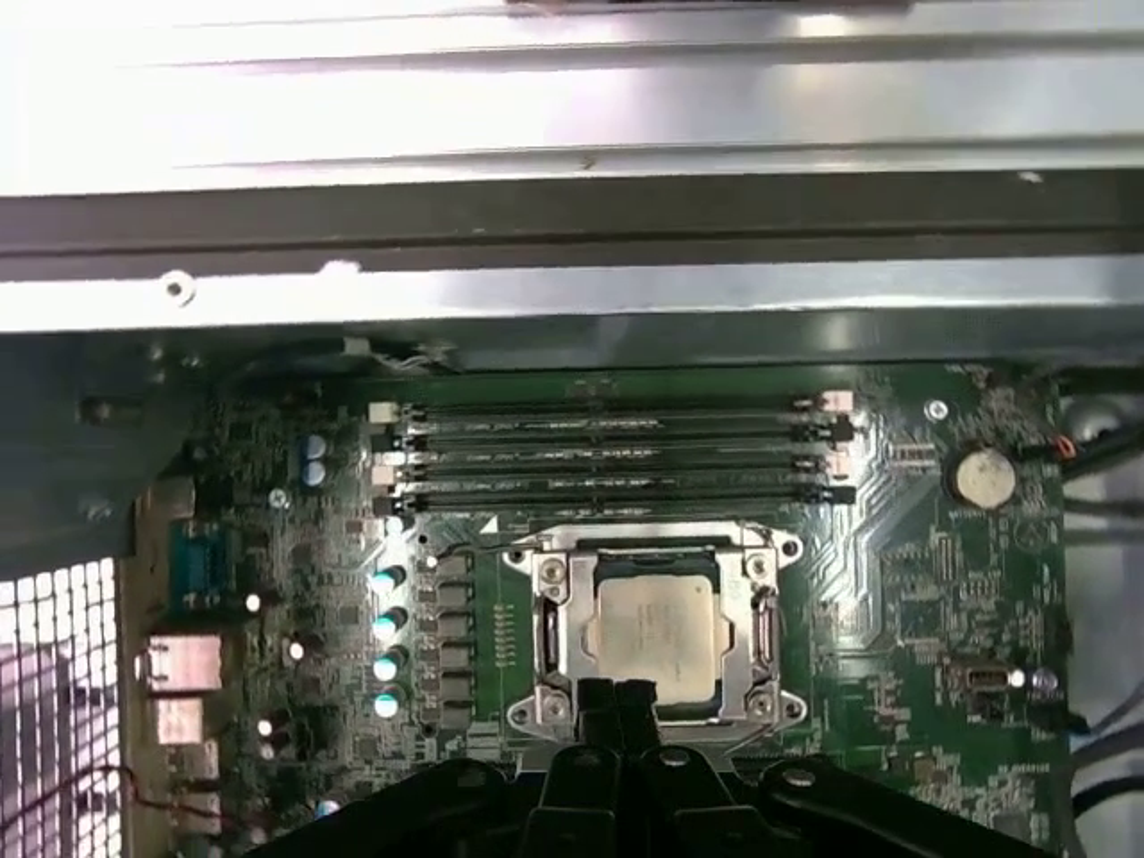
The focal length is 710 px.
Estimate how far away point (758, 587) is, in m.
0.240
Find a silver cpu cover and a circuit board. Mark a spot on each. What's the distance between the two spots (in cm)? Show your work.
Silver cpu cover: at (669, 606), depth ≈ 23.6 cm
Circuit board: at (376, 508), depth ≈ 22.8 cm
Offset across the image ≈ 10.1 cm
Depth offset = 23.6 - 22.8 = 0.8 cm
Distance = √(offset across the image² + depth offset²) = √(10.1² + 0.8²) = 10.1 cm
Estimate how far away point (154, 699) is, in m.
0.217
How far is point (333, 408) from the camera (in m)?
0.246
